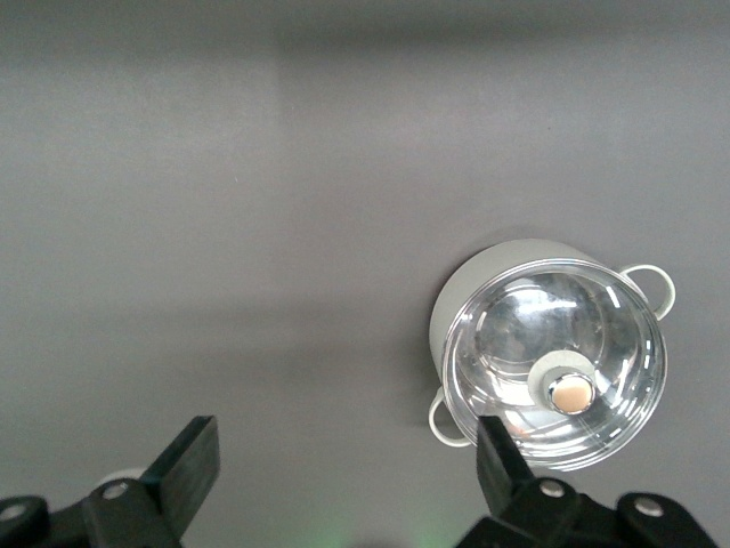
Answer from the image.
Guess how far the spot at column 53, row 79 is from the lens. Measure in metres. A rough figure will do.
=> 0.56 m.
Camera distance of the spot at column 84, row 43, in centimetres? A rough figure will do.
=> 55 cm.
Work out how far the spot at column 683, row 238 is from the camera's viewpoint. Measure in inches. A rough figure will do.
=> 23 in.
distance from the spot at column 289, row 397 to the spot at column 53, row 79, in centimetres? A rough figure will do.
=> 53 cm.
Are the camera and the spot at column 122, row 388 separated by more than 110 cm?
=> No.
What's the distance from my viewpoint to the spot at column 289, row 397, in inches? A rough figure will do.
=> 25 in.
